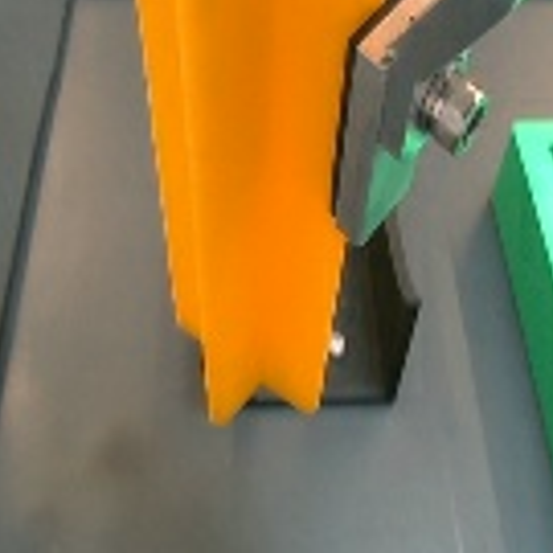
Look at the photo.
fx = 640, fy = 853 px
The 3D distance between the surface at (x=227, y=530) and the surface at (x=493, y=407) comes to 15cm.
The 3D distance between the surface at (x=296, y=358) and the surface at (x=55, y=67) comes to 35cm.
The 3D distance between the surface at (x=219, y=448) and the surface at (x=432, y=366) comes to 13cm.
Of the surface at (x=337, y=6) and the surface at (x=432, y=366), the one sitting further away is the surface at (x=432, y=366).
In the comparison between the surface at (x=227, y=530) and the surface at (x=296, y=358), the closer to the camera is the surface at (x=296, y=358).
